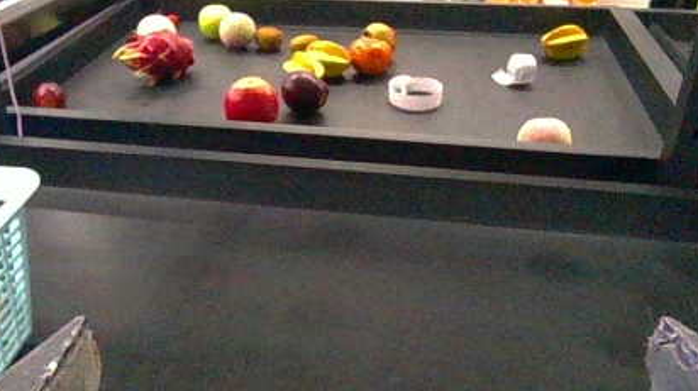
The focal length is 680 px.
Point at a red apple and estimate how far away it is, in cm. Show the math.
Position in the image: (251, 99)
Endpoints: (224, 99), (278, 99)
Apparent span = 278 - 224 = 54 px
Physical span ≈ 9.0 cm
Distance from the camera = focal length * physical span / apparent span = 680 * 9.0 / 54 = 113.3 cm
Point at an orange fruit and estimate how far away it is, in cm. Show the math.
Position in the image: (371, 55)
Endpoints: (349, 56), (392, 56)
Apparent span = 392 - 349 = 43 px
Physical span ≈ 8.2 cm
Distance from the camera = focal length * physical span / apparent span = 680 * 8.2 / 43 = 129.7 cm
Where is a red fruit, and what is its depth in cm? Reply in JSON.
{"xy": [51, 97], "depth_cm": 113.1}
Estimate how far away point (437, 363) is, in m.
0.69
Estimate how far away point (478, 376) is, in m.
0.67
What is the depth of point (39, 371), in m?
0.08
